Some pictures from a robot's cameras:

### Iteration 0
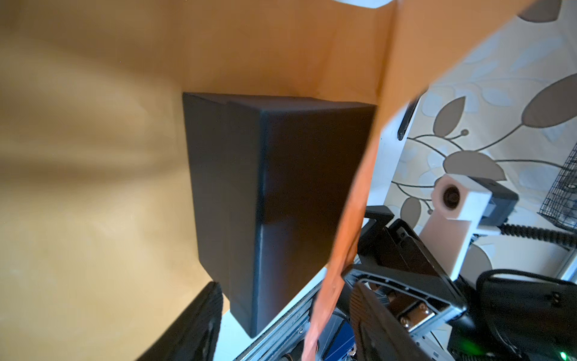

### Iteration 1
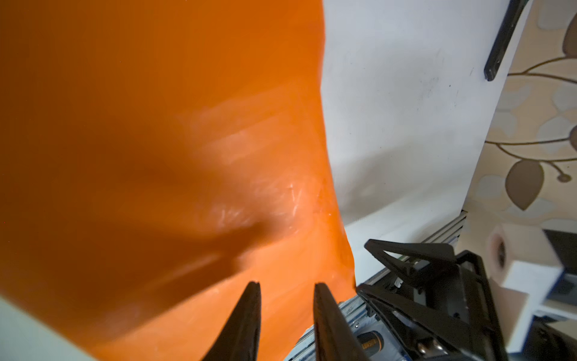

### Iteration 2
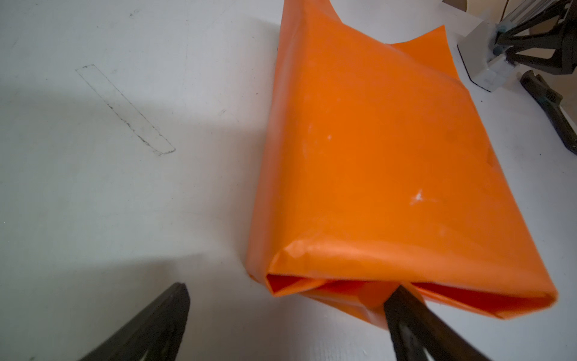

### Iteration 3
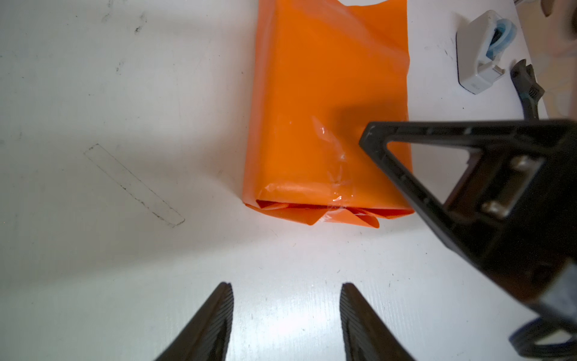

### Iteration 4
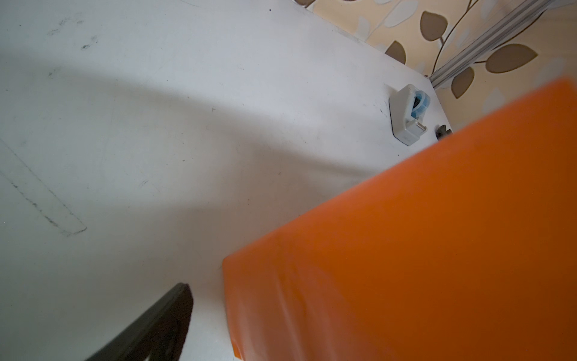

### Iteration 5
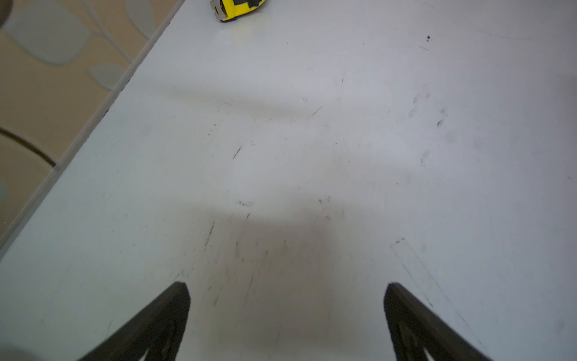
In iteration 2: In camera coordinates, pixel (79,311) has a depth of 3.8 in.
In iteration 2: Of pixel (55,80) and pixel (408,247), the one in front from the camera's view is pixel (408,247).
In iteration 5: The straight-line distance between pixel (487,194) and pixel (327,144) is 5.0 in.
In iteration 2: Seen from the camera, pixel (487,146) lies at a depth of 5.7 in.
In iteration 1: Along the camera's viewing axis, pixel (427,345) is 7.3 in out.
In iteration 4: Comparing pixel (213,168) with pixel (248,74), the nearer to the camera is pixel (213,168).
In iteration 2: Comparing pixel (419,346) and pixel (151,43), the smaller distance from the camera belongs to pixel (419,346).
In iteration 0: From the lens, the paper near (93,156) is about 3.9 in away.
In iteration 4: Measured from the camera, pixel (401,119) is 16.1 in away.
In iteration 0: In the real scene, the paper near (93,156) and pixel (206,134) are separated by 2.1 in, point to point.
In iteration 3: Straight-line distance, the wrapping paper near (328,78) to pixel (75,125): 8.1 in.
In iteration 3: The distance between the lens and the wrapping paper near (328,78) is 6.7 in.
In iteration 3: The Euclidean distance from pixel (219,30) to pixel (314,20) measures 4.2 in.
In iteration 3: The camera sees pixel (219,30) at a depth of 8.5 in.
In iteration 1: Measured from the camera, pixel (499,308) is 6.9 in away.
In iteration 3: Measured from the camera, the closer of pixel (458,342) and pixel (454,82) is pixel (458,342).
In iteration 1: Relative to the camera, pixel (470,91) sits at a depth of 13.3 in.
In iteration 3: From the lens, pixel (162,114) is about 7.2 in away.
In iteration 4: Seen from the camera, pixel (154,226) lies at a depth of 6.8 in.
